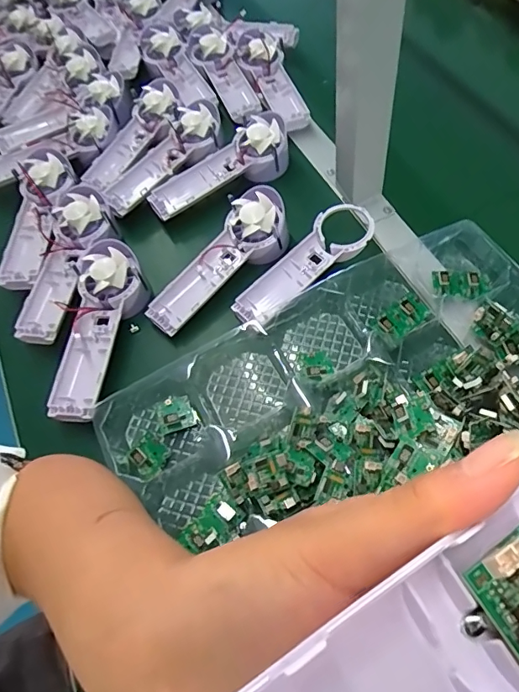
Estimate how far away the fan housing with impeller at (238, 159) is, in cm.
54.0
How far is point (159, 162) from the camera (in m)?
0.533
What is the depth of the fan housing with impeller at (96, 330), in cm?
44.4
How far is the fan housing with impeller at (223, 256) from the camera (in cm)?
48.7
